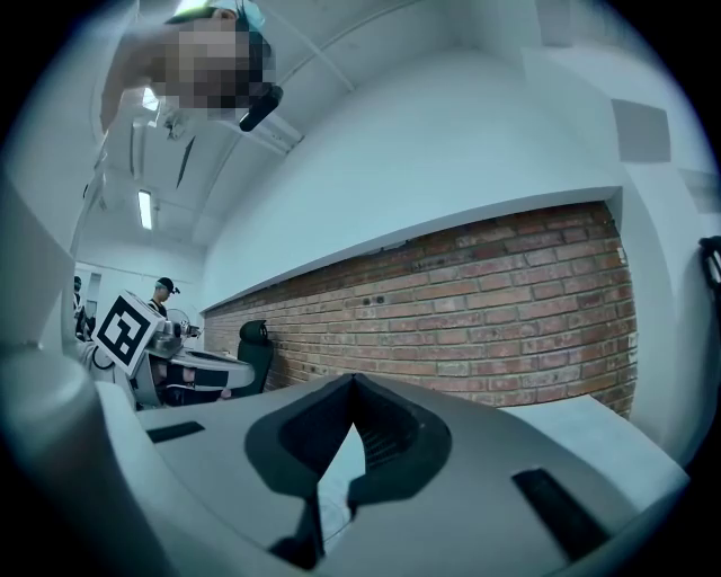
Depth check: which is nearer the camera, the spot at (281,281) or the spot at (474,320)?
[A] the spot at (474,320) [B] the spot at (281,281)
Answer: A
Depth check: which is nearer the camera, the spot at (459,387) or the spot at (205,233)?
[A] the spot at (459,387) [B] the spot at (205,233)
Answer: A
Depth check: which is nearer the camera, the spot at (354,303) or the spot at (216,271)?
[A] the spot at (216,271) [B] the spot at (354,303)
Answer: B
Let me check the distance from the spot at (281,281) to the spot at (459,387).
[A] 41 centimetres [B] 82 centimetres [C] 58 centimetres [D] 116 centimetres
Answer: D
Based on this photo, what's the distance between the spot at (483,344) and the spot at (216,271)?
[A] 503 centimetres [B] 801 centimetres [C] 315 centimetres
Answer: C
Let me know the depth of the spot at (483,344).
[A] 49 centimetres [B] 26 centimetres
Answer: A
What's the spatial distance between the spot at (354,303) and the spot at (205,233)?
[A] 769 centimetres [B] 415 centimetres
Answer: B
